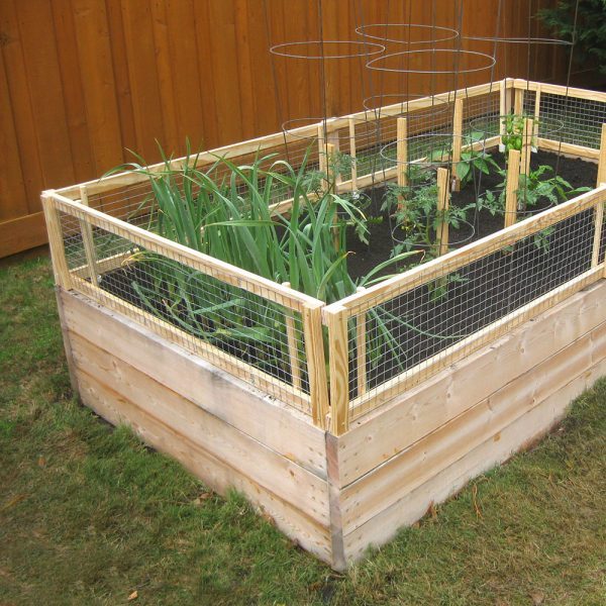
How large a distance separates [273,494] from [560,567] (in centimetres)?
93

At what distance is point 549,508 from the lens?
2.97m

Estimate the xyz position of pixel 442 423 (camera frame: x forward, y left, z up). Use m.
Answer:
(2.88, -0.46, -0.40)

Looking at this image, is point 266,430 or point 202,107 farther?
point 202,107

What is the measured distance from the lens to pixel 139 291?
3.38 meters

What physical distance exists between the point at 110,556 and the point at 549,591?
139 centimetres

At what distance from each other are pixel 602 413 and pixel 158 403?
1741mm

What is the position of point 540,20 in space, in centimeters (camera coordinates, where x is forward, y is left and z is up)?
(839, -228, 271)

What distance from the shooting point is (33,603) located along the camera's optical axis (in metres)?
2.68

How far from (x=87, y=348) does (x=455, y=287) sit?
150 centimetres

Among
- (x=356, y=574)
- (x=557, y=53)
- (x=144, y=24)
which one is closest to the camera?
(x=356, y=574)

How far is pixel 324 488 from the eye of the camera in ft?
8.55

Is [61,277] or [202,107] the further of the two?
[202,107]

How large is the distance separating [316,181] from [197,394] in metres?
1.33

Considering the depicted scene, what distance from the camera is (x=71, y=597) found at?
2691 millimetres

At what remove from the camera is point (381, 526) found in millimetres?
2768

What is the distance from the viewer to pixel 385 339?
2.93 m

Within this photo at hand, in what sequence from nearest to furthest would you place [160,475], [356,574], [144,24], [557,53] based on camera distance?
[356,574], [160,475], [144,24], [557,53]

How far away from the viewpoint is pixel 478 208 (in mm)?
3822

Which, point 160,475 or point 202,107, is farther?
point 202,107

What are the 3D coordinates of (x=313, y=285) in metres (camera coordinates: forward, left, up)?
(2.89, -0.04, 0.06)

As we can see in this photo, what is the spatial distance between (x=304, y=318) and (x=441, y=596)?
3.06 ft

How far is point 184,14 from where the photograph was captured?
17.9 ft
